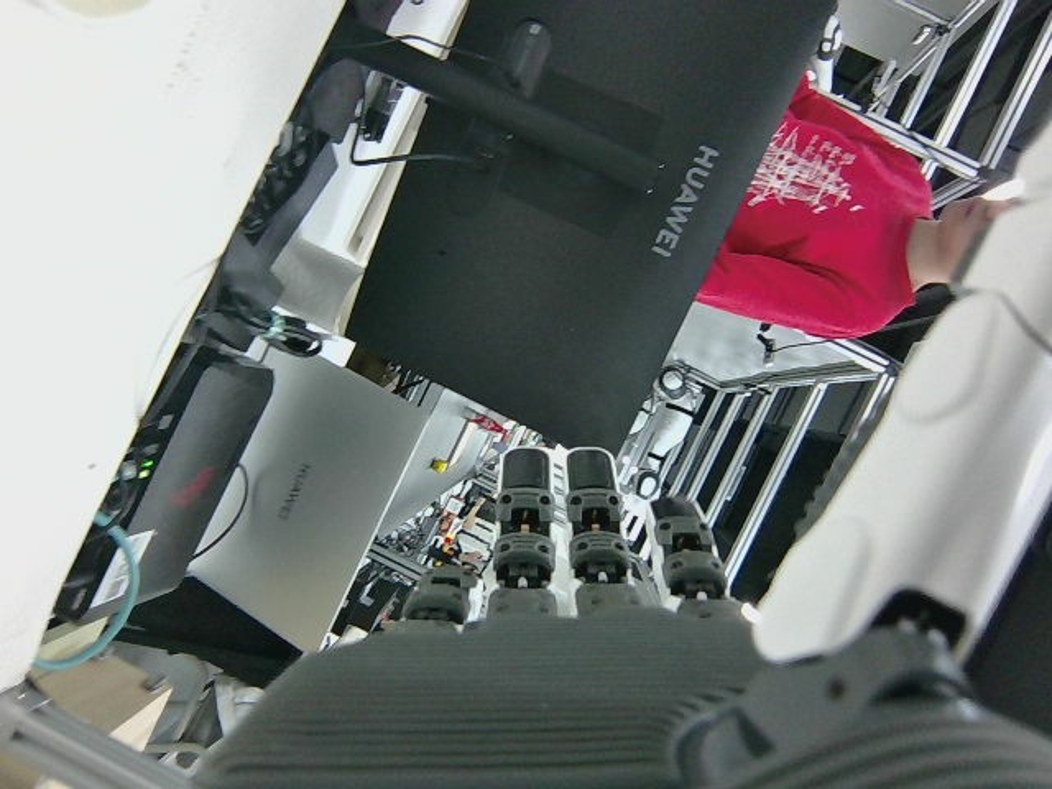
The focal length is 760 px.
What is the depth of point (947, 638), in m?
0.072
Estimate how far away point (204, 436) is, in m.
0.704
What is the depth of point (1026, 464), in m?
0.071
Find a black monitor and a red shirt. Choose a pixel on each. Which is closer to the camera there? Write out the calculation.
Black monitor: pixel (538, 267), depth ≈ 72.5 cm
Red shirt: pixel (812, 253), depth ≈ 127.7 cm
Depths: 72.5 < 127.7
Answer: black monitor
